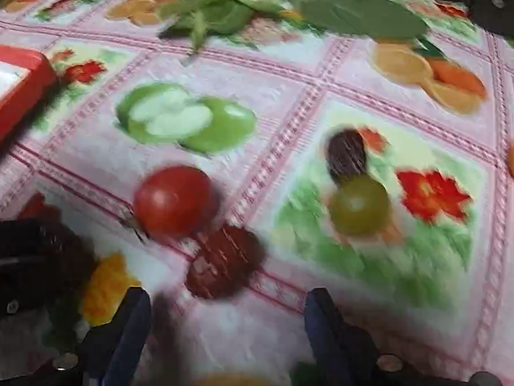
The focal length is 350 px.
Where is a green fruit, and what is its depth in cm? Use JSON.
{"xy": [359, 207], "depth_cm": 12.5}
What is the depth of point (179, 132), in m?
0.179
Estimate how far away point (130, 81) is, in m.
0.211
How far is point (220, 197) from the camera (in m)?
0.155
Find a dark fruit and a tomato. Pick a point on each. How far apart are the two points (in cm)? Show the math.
Dark fruit: at (346, 154), depth ~ 14.3 cm
Tomato: at (174, 202), depth ~ 12.7 cm
Difference across the image ~ 7.4 cm
Depth difference = 14.3 - 12.7 = 1.6 cm
Total distance = sqrt(difference across the image**2 + depth difference**2) = sqrt(7.4**2 + 1.6**2) = 7.6 cm
